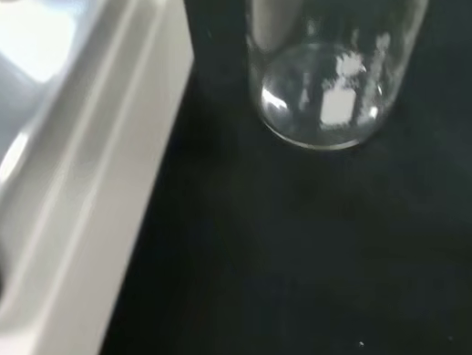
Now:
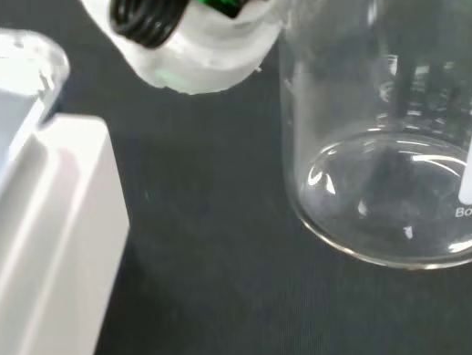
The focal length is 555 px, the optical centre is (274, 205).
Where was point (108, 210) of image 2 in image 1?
[174, 38]
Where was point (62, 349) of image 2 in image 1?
[138, 144]
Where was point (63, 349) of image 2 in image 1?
[139, 144]
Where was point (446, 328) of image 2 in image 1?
[454, 162]
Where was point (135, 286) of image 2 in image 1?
[195, 107]
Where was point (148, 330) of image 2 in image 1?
[205, 143]
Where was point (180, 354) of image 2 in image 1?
[229, 163]
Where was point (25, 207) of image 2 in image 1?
[109, 29]
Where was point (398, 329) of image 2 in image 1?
[411, 160]
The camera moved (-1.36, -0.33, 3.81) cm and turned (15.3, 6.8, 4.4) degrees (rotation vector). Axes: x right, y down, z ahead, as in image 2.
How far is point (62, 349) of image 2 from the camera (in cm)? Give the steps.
Match in image 1: (138, 144)
Lens distortion: small
With the camera's turn undone = (138, 144) rotated by (-15.3, -6.8, -4.4) degrees = (65, 308)
Disparity in y = 308 - 349 = -41 px
Pixels from centre = 308 - 205 = 103 px
Depth = (focal length × move down - pixels from centre × move ahead) / disparity = (555 × (-0.33) - 103 × 3.81) / (-41) = (-183.15 - 392.43) / (-41) = -575.58 / (-41) = 14.0 cm
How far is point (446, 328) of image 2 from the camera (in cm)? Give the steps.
Match in image 1: (454, 162)
Lens distortion: small
With the camera's turn undone = (454, 162) rotated by (-15.3, -6.8, -4.4) degrees = (387, 300)
Disparity in x = 387 - 446 = -59 px
Pixels from centre = 387 - 274 = 113 px
Depth = (focal length × move right - pixels from centre × move ahead) / disparity = (555 × (-1.36) - 113 × 3.81) / (-59) = (-754.8 - 430.53) / (-59) = -1185.33 / (-59) = 20.1 cm
